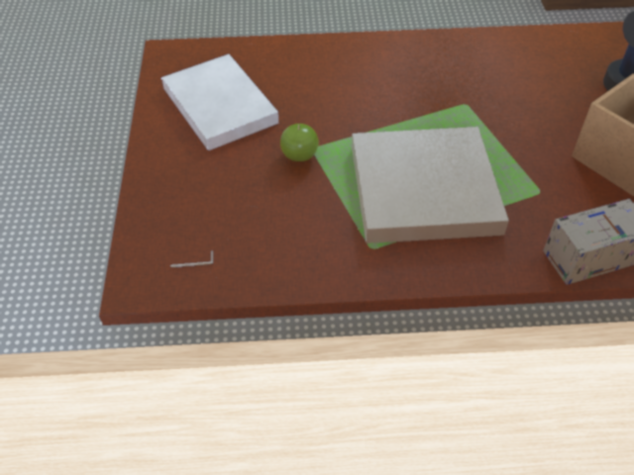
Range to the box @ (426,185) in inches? approx. 45.2 inches
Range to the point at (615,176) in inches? approx. 46.8 inches
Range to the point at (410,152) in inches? approx. 47.2 inches
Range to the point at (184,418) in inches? approx. 22.6 inches
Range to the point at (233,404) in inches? approx. 22.1 inches
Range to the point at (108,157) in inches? approx. 85.9 inches
